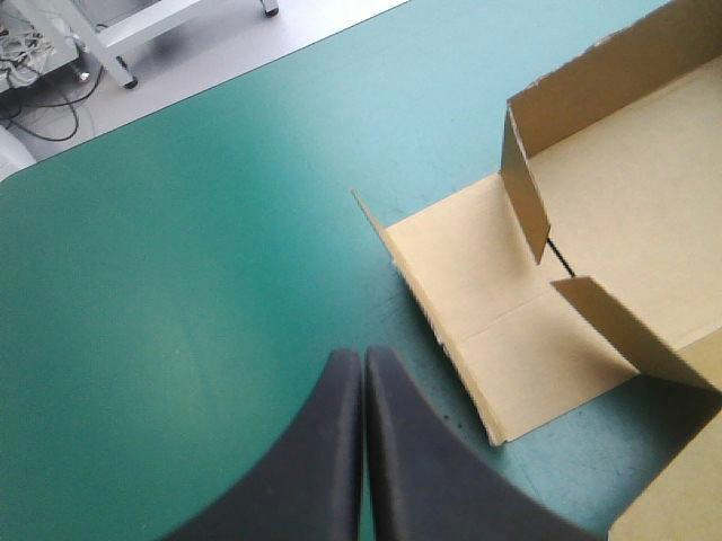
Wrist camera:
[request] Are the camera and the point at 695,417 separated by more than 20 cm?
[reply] yes
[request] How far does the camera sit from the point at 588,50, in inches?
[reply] 16.4 in
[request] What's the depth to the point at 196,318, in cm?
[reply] 48.2 cm
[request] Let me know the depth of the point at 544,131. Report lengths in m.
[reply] 0.460 m
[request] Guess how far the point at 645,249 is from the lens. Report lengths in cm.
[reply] 41.8 cm
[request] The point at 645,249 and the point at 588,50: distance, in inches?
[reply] 6.1 in
